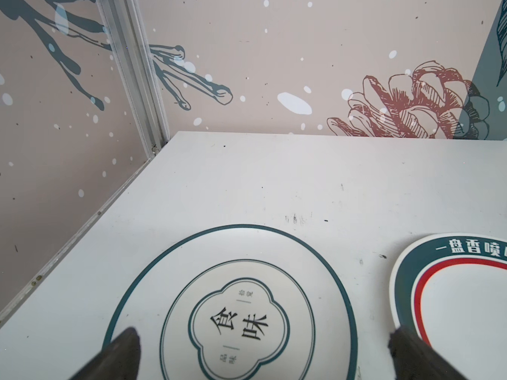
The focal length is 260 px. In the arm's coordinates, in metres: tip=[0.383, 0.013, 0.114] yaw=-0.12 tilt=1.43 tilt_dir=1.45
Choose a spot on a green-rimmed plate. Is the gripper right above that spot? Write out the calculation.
Green-rimmed plate: at (491, 308)
Where the gripper would land: below the image
Error right in the image ≈ 0.180 m
Error up in the image ≈ 0.068 m
Image right, in the arm's axes = (cos(yaw), sin(yaw)) = (cos(-0.12), sin(-0.12)) = (0.993, -0.120)
Image up, in the arm's axes = (-sin(yaw), cos(yaw)) = (0.120, 0.993)
Move = error right * image right + error up * image up = 0.180 * (0.993, -0.120) + 0.068 * (0.120, 0.993) = (0.187, 0.046) m
New position = tip + move = (0.383, 0.013) + (0.187, 0.046) = (0.570, 0.059) m
Distance to move = sqrt(0.187^2 + 0.046^2) = 0.193 m
Lined up (within 0.02 m)? 0.193 >= 0.02, so no
